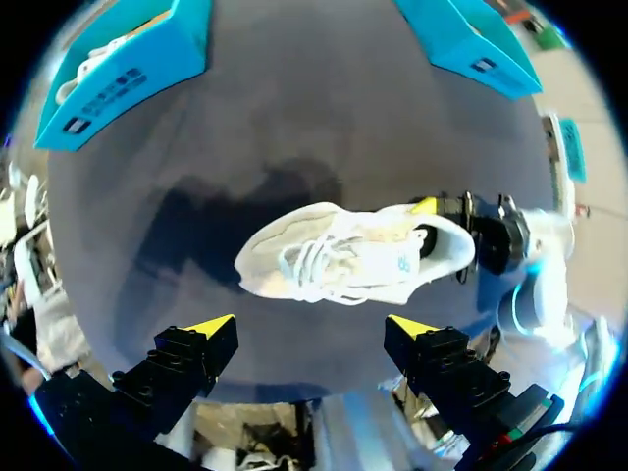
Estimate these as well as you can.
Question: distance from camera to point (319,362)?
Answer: about 33.1 cm

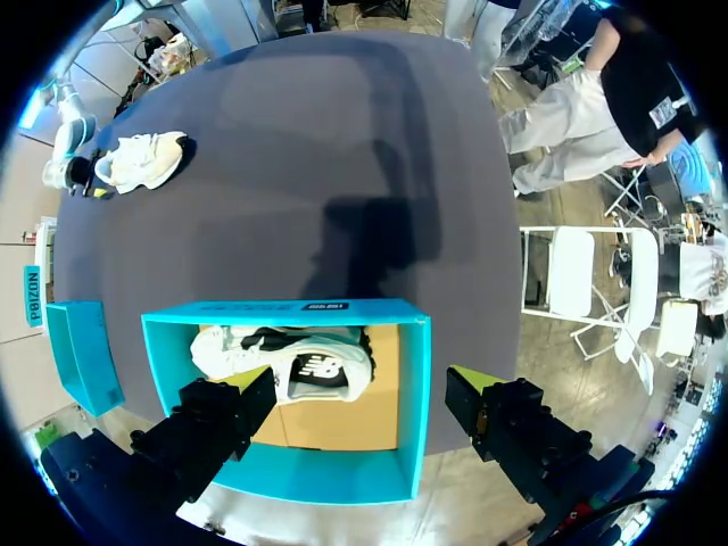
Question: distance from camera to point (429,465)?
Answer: about 120.0 cm

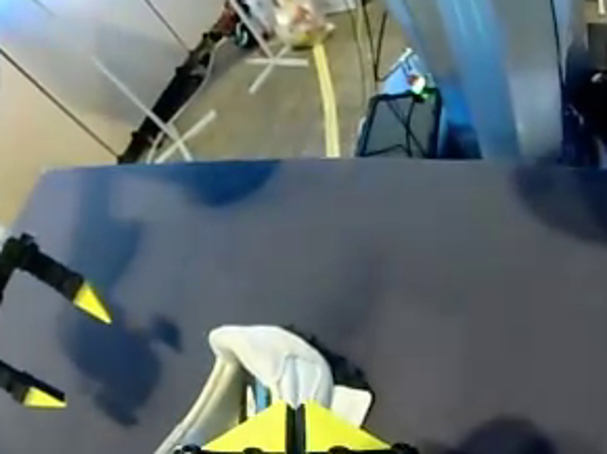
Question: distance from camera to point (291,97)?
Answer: about 193.9 cm

